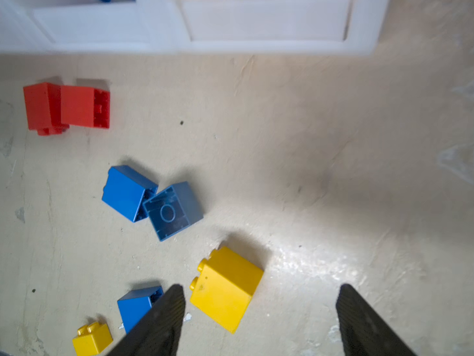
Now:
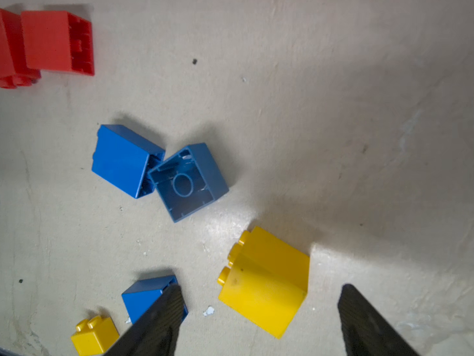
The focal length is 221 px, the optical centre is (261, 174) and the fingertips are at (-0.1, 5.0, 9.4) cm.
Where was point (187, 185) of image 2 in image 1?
[170, 213]
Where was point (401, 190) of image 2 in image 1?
[326, 220]
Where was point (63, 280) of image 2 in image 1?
[70, 290]
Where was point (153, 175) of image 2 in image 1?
[146, 205]
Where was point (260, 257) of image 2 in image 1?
[224, 270]
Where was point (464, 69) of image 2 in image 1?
[361, 137]
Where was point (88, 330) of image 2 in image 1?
[87, 333]
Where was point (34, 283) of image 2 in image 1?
[45, 293]
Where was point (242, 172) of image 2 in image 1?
[213, 204]
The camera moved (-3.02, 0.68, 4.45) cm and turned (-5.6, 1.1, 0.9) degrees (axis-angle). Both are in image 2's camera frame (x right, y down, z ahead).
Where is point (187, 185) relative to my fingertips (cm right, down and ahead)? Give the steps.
In image 1: (170, 213)
Lens distortion: small
Corrected for the turn = (170, 213) rotated by (5.6, -1.1, -0.9) degrees = (167, 193)
Parallax in x = 167 - 187 = -20 px
Pixels from centre = 167 - 261 = -94 px
Depth = (focal length * move right - pixels from centre * move ahead) / parallax = (221 * (-3.02) - (-94) * 4.45) / (-20) = (-667.42 - (-418.3)) / (-20) = -249.12 / (-20) = 12.5 cm
Right of the camera = (x - centre x) * depth / focal length = (187 - 261) * 12.5 / 221 = -4.2 cm
Down from the camera = (y - centre y) * depth / focal length = (185 - 174) * 12.5 / 221 = 0.6 cm
Offset = (right, down, depth) - fingertips = (-4.2, 0.6, 12.5) - (-0.1, 5.0, 9.4) = (-4.1, -4.4, 3.1) cm
Would the fingertips close on that exact spot? no
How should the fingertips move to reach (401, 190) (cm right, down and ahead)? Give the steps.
In image 1: (326, 220)
Lens distortion: small
Corrected for the turn = (326, 220) rotated by (5.6, -1.1, -0.9) degrees = (321, 197)
Parallax in x = 321 - 401 = -80 px
Pixels from centre = 321 - 261 = 60 px
Depth = (focal length * move right - pixels from centre * move ahead) / parallax = (221 * (-3.02) - 60 * 4.45) / (-80) = (-667.42 - 267) / (-80) = -934.42 / (-80) = 11.7 cm
Right of the camera = (x - centre x) * depth / focal length = (401 - 261) * 11.7 / 221 = 7.4 cm
Down from the camera = (y - centre y) * depth / focal length = (190 - 174) * 11.7 / 221 = 0.8 cm
Offset = (right, down, depth) - fingertips = (7.4, 0.8, 11.7) - (-0.1, 5.0, 9.4) = (7.5, -4.2, 2.3) cm
Would the fingertips close on that exact spot? no
